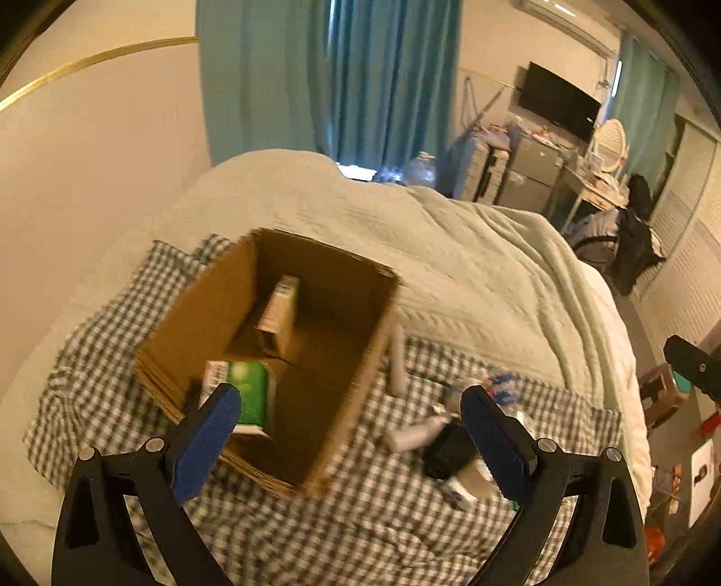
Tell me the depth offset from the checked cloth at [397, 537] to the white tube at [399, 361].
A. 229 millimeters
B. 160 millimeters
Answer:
B.
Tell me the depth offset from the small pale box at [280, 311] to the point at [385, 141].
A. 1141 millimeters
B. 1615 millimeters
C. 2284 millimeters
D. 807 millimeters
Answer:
B.
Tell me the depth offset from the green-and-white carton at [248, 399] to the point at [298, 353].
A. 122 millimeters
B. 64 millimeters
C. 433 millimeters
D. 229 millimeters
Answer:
A.
